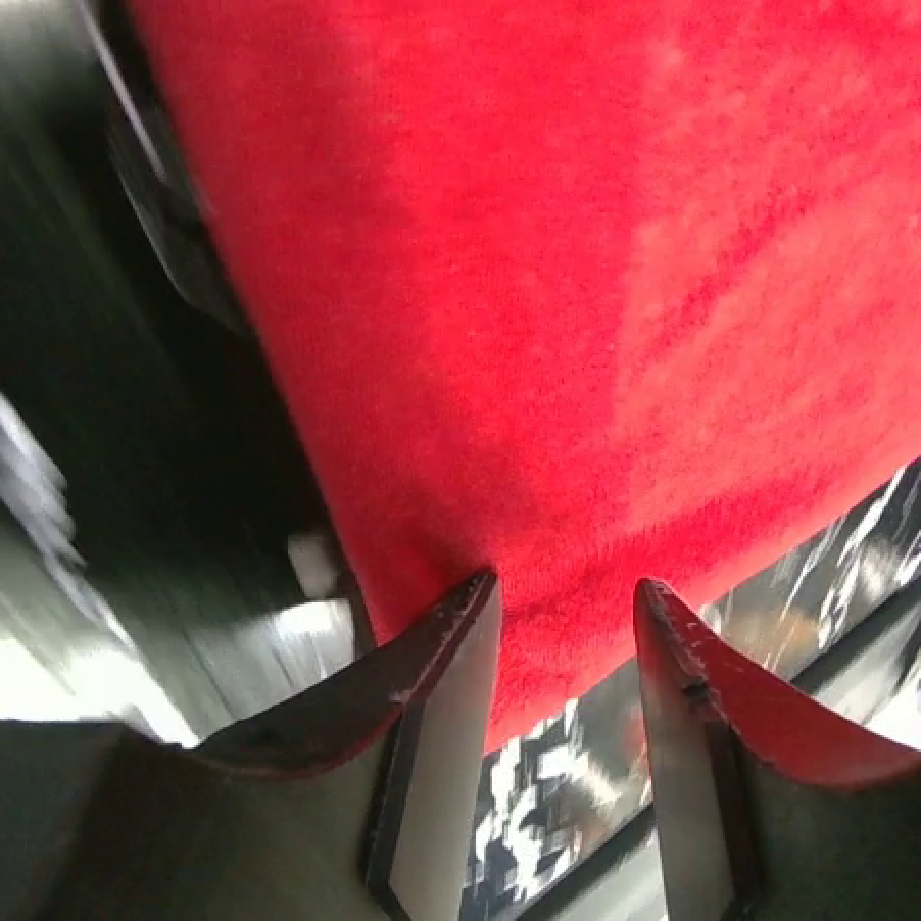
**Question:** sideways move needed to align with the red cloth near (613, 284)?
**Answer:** right: 0.9 centimeters

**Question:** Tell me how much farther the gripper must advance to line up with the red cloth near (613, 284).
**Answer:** 3.0 centimeters

